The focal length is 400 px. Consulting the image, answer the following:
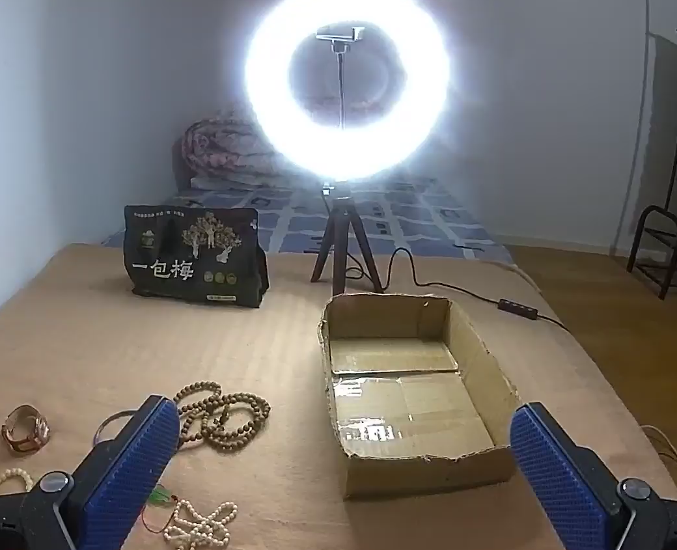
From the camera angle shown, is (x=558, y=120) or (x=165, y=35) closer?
(x=165, y=35)

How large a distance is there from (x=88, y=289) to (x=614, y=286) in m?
1.952

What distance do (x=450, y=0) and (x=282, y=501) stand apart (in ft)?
6.127

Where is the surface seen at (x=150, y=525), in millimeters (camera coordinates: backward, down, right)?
(-255, 204, -155)

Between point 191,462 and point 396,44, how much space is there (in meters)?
0.534

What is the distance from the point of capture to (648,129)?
5.204ft

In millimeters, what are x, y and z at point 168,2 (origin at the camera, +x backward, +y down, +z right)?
(-987, -883, -550)

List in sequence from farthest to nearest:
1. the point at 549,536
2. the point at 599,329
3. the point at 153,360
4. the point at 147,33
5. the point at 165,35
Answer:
the point at 599,329, the point at 165,35, the point at 147,33, the point at 153,360, the point at 549,536

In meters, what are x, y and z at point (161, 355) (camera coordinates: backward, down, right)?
(-0.467, 0.101, -0.225)

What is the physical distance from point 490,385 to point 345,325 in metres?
0.201

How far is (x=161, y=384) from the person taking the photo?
418mm

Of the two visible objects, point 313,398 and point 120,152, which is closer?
point 313,398

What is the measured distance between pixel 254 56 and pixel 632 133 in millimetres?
2072

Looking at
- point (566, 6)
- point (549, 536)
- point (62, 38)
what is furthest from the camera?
point (566, 6)

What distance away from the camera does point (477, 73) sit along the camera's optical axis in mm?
1559

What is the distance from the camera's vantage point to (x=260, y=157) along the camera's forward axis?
50.59 inches

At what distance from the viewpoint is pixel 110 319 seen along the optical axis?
20.85 inches

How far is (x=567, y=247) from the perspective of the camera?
191.2 cm

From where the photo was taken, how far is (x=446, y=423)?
0.379 meters

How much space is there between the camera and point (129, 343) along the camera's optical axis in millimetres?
480

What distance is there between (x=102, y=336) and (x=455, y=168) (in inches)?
64.96

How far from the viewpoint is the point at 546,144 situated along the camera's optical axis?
1.684m

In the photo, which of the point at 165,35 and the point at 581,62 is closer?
the point at 165,35
